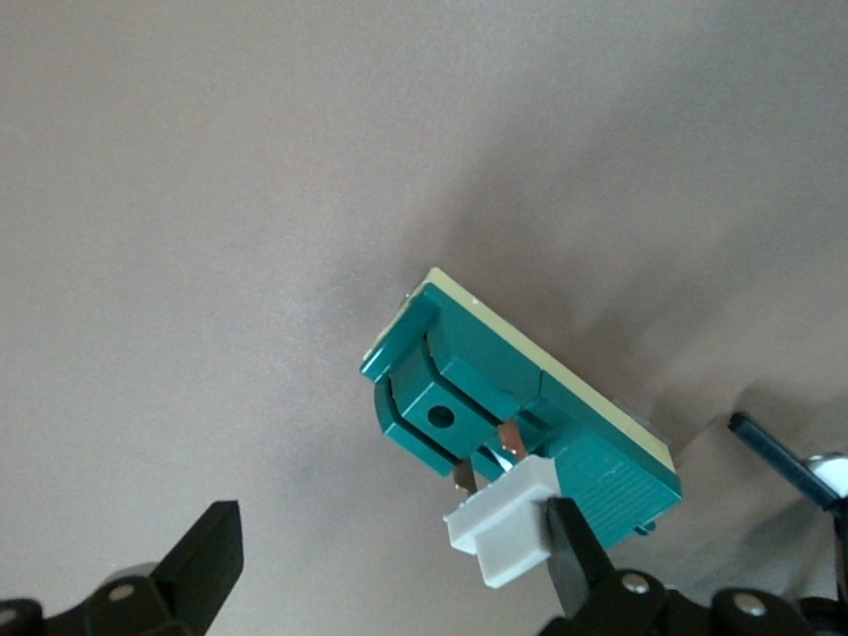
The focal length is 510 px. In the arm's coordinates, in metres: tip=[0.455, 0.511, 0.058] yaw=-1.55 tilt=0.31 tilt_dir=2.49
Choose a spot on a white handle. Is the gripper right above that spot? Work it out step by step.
White handle: at (510, 524)
Where the gripper would land: (427, 412)
Gap right in the picture ~ 0.037 m
Gap up in the picture ~ 0.003 m
Picture right, in the arm's axes = (cos(yaw), sin(yaw)) = (cos(-1.55), sin(-1.55)) = (0.021, -1.000)
Picture up, in the arm's axes = (-sin(yaw), cos(yaw)) = (1.000, 0.021)
Move = gap right * picture right + gap up * picture up = 0.037 * (0.021, -1.000) + 0.003 * (1.000, 0.021) = (0.004, -0.037) m
Target = tip + move = (0.455, 0.511) + (0.004, -0.037) = (0.459, 0.474) m
Distance to move = sqrt(0.004**2 + (-0.037)**2) = 0.037 m
Lined up (within 0.02 m)? 0.037 >= 0.02, so no
